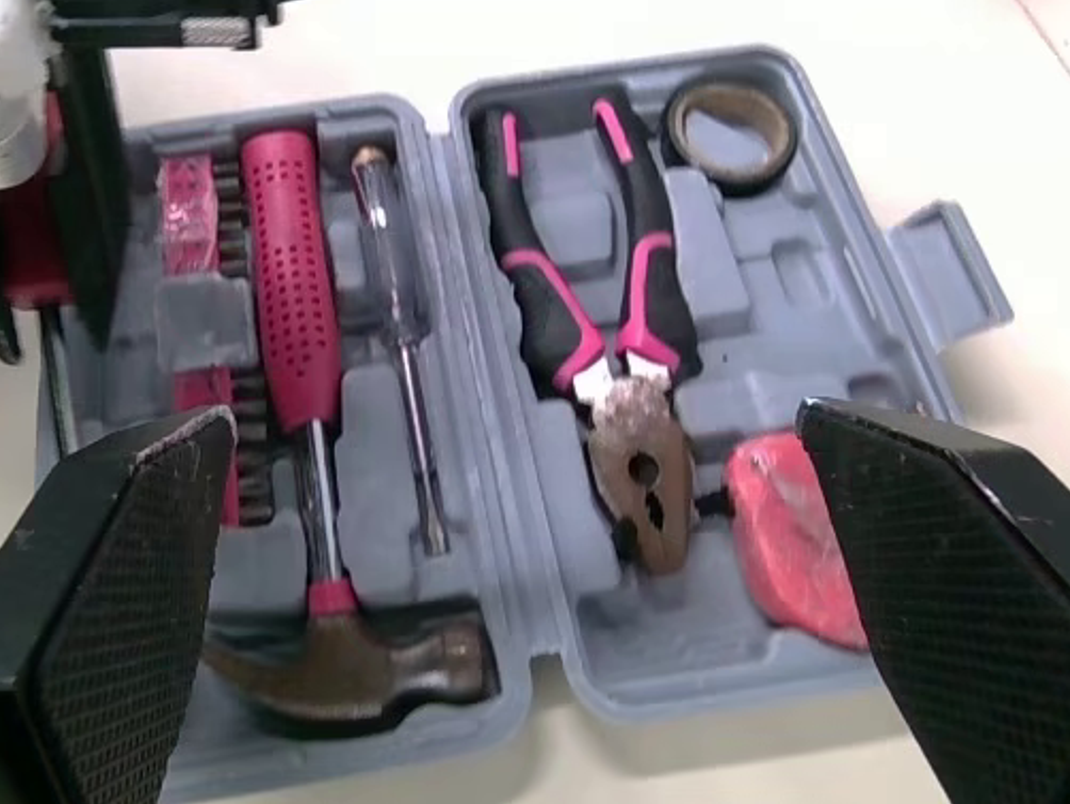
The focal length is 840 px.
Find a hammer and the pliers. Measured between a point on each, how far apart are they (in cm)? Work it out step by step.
Hammer: pixel (350, 677), depth: about 20.1 cm
Pliers: pixel (640, 453), depth: about 22.2 cm
Difference across the image: about 9.1 cm
Depth difference = 22.2 - 20.1 = 2.1 cm
Distance = sqrt(difference across the image^2 + depth difference^2) = sqrt(9.1^2 + 2.1^2) = 9.3 cm
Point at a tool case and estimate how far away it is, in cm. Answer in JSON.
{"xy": [815, 303], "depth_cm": 24.4}
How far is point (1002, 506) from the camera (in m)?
0.068
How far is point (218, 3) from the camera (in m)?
0.134
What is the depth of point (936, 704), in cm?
7.6
